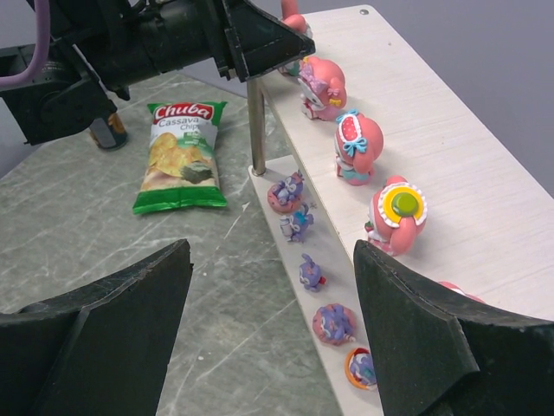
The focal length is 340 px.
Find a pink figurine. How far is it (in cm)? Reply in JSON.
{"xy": [358, 136], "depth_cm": 26.2}
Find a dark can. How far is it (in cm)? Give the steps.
Pixel: (108, 133)
Endpoints: (93, 140), (123, 125)
Span in pixels = √((123 − 93)² + (140 − 125)²) = 34 px
Actual span ≈ 7.2 cm
Depth = focal length × actual span / span in pixels = 340 × 7.2 / 34 = 72.0 cm
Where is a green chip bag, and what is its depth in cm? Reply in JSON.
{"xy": [182, 179], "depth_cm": 65.5}
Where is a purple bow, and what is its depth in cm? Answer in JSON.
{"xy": [316, 84], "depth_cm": 30.0}
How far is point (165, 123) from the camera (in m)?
0.706
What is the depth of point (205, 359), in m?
0.543
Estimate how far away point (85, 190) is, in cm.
71.7
